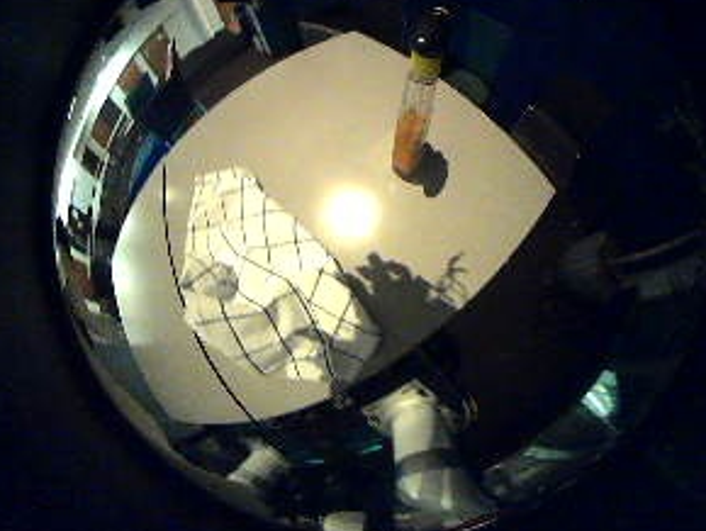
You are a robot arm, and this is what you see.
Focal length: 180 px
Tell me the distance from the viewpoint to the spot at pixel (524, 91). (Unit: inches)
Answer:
Around 16.9 in.
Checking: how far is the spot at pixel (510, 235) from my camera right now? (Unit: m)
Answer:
Around 0.241 m.
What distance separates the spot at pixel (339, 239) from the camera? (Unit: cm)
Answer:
Around 29.6 cm.
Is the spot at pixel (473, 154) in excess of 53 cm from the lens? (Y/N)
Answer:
N.
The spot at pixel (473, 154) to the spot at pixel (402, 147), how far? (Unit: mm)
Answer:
Around 169 mm.
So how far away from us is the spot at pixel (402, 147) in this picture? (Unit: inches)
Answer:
Around 8.2 in.
